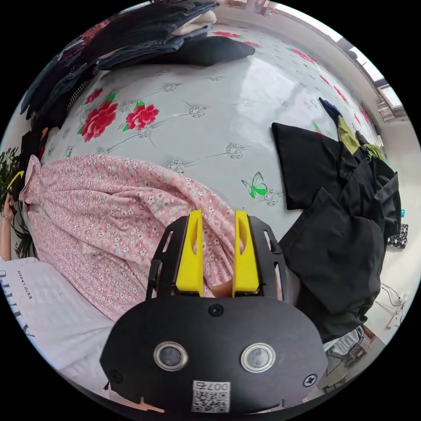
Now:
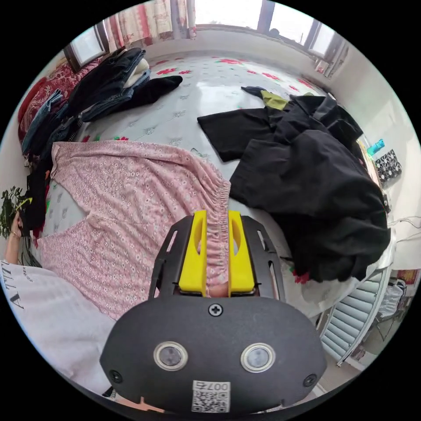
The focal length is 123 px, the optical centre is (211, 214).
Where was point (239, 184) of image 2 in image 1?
[291, 244]
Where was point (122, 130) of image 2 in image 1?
[151, 93]
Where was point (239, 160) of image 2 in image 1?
[301, 212]
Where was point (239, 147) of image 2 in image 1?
[307, 193]
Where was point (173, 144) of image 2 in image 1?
[232, 153]
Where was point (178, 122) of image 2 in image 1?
[243, 114]
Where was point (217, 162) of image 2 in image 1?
[280, 205]
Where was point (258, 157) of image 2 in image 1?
[319, 215]
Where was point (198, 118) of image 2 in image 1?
[275, 125]
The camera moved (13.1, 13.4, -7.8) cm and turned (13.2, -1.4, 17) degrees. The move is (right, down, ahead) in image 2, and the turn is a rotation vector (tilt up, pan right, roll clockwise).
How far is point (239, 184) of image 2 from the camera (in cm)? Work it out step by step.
Match in image 1: (291, 244)
Lens distortion: too large to triangulate
Depth ≈ 29.2 cm
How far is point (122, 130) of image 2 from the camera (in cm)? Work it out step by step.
Match in image 1: (151, 93)
Lens distortion: too large to triangulate
Depth ≈ 33.8 cm
